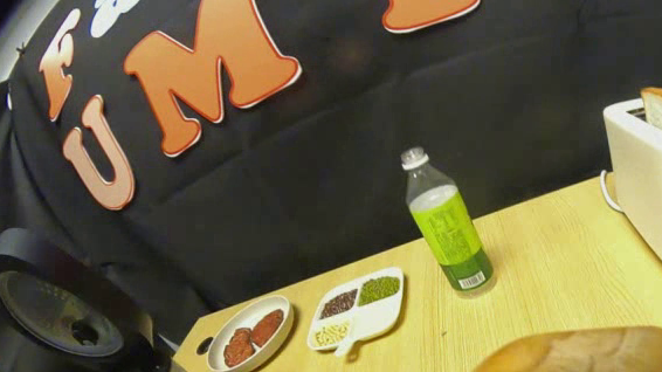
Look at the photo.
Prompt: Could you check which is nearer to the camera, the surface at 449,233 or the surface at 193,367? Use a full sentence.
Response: Looking at the surface at 449,233 and the surface at 193,367, the camera sits closer to the surface at 449,233.

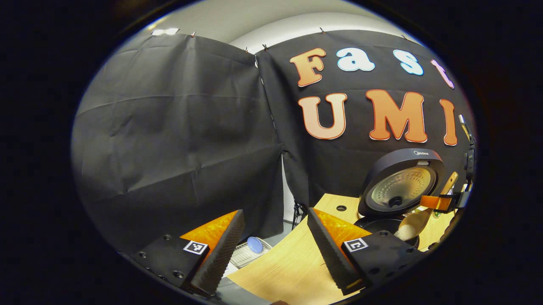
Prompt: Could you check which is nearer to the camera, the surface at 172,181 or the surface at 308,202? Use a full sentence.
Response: Looking at the surface at 172,181 and the surface at 308,202, the camera sits closer to the surface at 172,181.

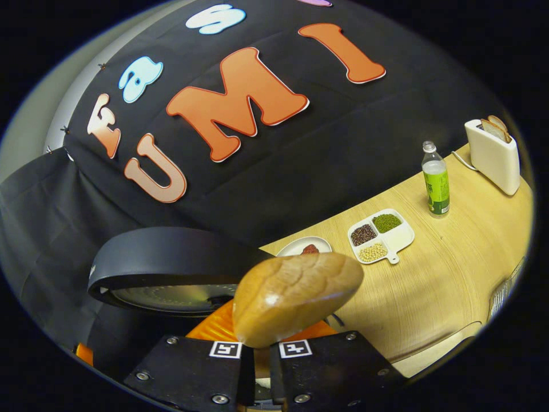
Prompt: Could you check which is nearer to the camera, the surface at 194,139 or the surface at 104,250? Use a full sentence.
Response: Looking at the surface at 194,139 and the surface at 104,250, the camera sits closer to the surface at 104,250.

